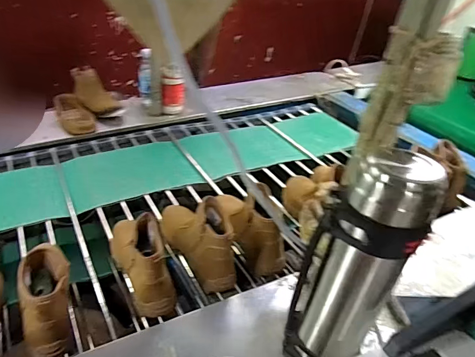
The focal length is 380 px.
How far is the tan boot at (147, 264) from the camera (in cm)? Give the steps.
Endpoints: (129, 219), (157, 318)
Actual span ≈ 22.5 cm
Span in pixels = √((157 - 129)² + (318 - 219)²) = 103 px
Distance = focal length · actual span / span in pixels = 380 · 22.5 / 103 = 83.0 cm
